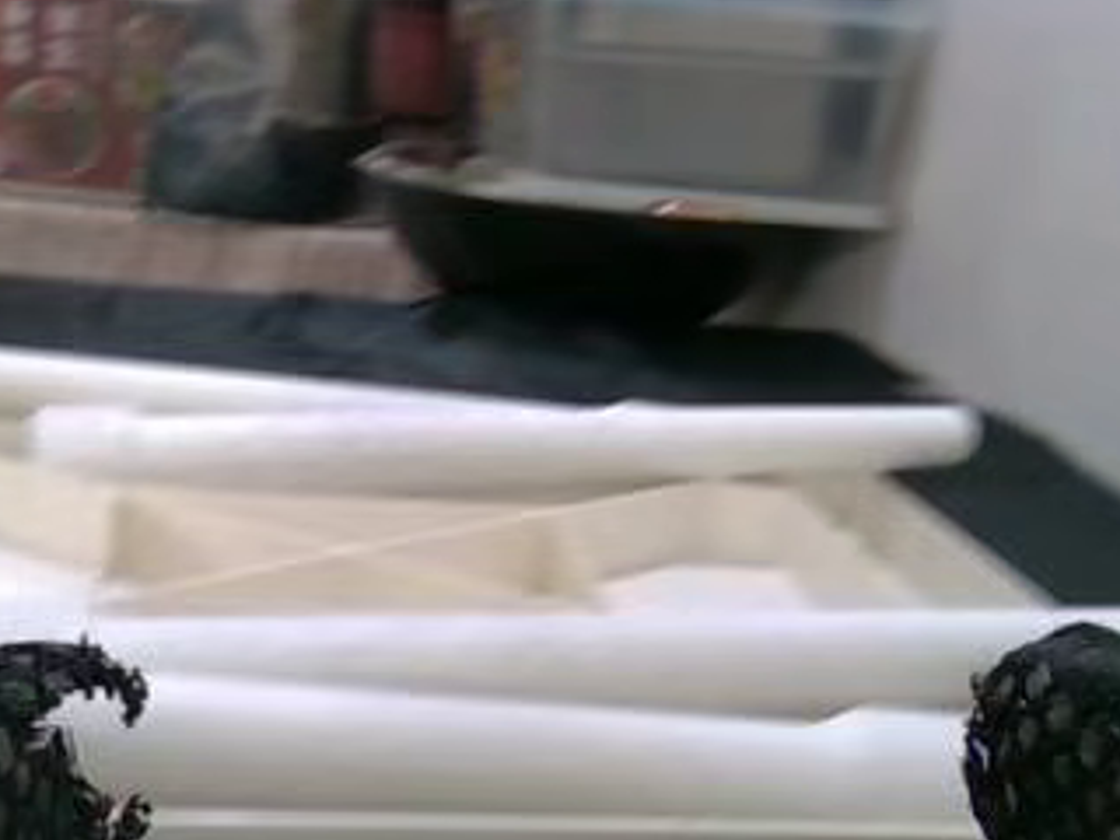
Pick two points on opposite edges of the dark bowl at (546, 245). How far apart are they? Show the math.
Actual span ≈ 27.8 cm
Opposite edges: (383, 209), (745, 291)
Span in pixels = sqrt((745 - 383)^2 + (291 - 209)^2) = 371 px
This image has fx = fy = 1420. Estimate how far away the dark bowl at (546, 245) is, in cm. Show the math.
Distance = focal length * actual span / span in pixels = 1420 * 27.8 / 371 = 106.4 cm
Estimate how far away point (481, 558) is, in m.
0.508
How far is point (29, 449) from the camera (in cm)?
54.9
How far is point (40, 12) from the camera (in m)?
1.260
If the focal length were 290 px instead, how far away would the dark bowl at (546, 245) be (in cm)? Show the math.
Distance = focal length * actual span / span in pixels = 290 * 27.8 / 371 = 21.7 cm
